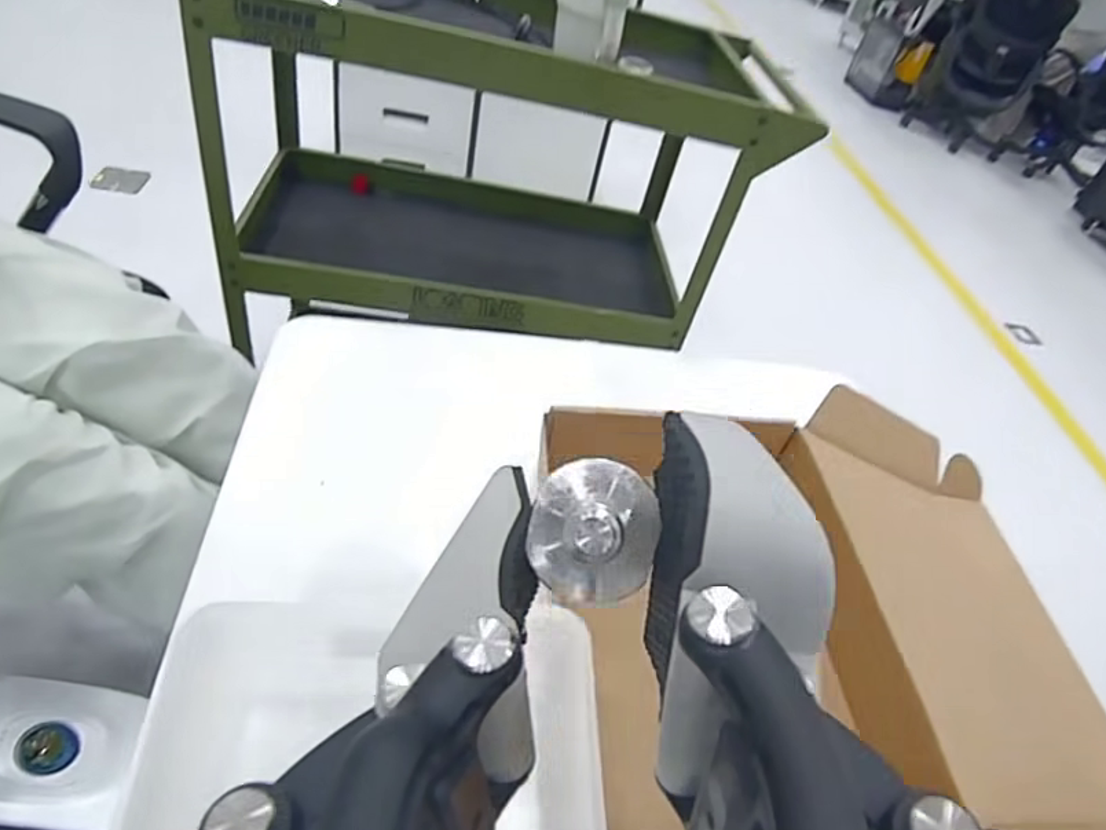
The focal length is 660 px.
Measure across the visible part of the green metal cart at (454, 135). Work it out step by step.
Physical span ≈ 74.0 cm
Opposite edges: (198, 140), (825, 129)
Apparent span = √((825 − 198)² + (140 − 129)²) = 627 px
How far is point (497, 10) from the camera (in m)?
0.932
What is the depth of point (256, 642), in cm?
34.1
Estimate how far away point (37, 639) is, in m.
0.865
